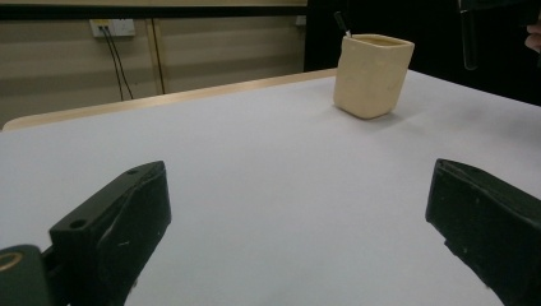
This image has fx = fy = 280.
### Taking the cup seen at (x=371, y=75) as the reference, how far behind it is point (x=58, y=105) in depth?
0.851 metres

